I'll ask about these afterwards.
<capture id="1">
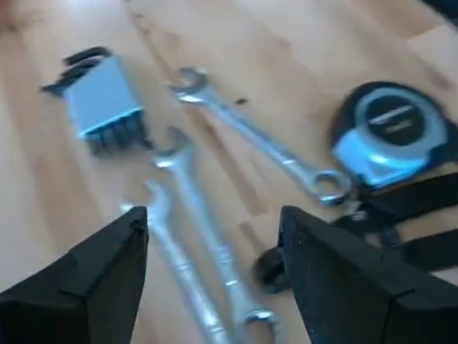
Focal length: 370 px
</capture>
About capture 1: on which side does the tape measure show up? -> right
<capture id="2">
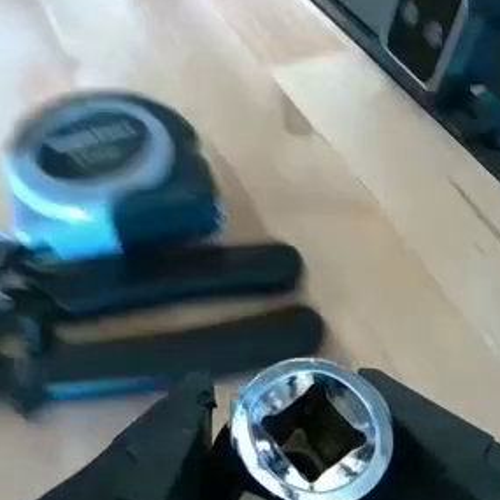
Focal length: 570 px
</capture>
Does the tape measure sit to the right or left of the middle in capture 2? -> left
